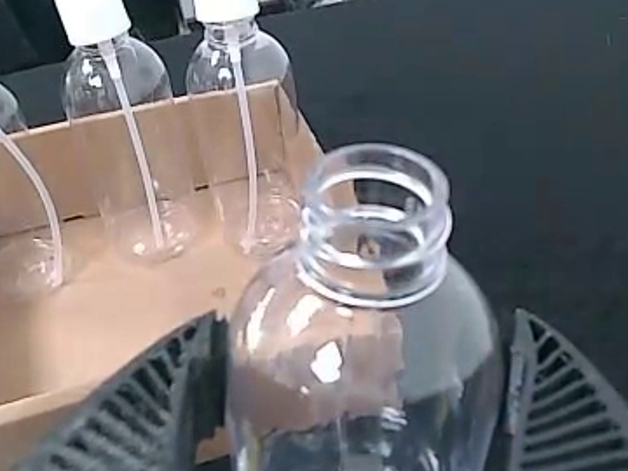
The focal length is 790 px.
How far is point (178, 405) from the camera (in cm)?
10.8
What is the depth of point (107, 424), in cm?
10.2
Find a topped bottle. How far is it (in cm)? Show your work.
Pixel: (133, 149)
Endpoints: (63, 100), (168, 75)
Apparent span = √((168 - 63)² + (100 - 75)²) = 108 px
Actual span ≈ 4.0 cm
Depth = focal length · actual span / apparent span = 790 · 4.0 / 108 = 29.3 cm
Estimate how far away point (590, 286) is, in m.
0.30
